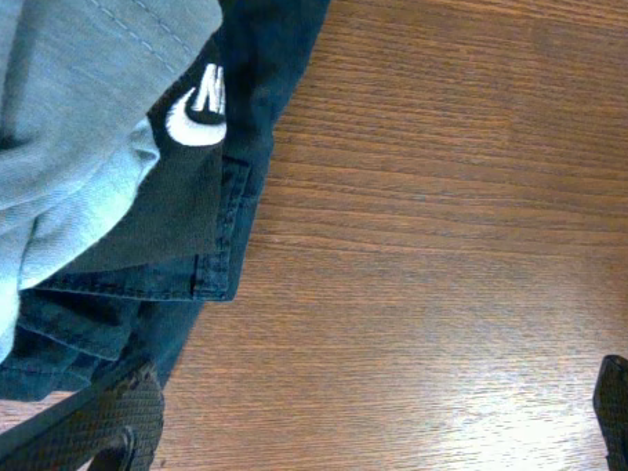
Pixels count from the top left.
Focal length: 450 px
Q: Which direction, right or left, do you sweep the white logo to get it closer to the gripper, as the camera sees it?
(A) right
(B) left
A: A
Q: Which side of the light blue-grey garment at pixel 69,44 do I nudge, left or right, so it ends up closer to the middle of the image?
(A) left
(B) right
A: A
